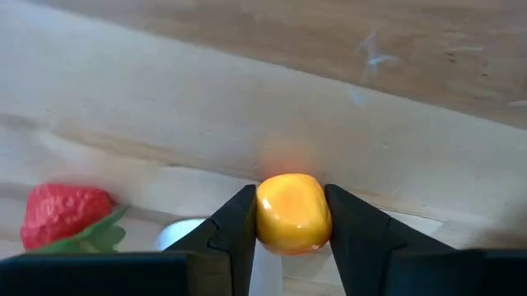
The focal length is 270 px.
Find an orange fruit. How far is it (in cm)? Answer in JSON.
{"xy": [293, 216], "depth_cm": 9.0}
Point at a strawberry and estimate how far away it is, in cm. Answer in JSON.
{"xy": [67, 206], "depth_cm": 11.0}
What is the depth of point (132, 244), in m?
0.168
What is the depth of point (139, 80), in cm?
9.2
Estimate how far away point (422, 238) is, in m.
0.062
